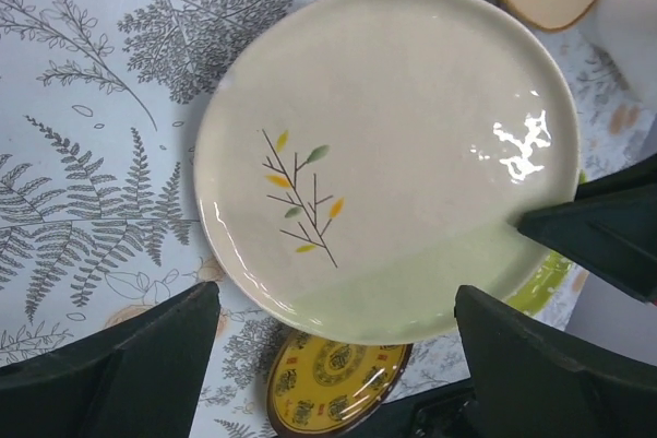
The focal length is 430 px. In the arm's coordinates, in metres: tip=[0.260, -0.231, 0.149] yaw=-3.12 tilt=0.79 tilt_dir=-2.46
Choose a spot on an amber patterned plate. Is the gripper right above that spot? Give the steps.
Amber patterned plate: pixel (329, 383)
Spot straight below the gripper: (206, 206)
Offset right in the image ≈ 0.090 m
Offset up in the image ≈ -0.184 m
Image right, in the arm's axes = (cos(yaw), sin(yaw)) = (cos(-3.12), sin(-3.12)) = (-1.000, -0.022)
Image up, in the arm's axes = (-sin(yaw), cos(yaw)) = (0.022, -1.000)
Move = offset right × image right + offset up × image up = 0.090 × (-1.000, -0.022) + (-0.184) × (0.022, -1.000) = (-0.094, 0.182) m
Goal = tip + move = (0.260, -0.231) + (-0.094, 0.182) = (0.166, -0.049) m
Distance to move = √((-0.094)² + 0.182²) = 0.205 m
Lined up (within 0.02 m)? 0.205 ≥ 0.02, so no
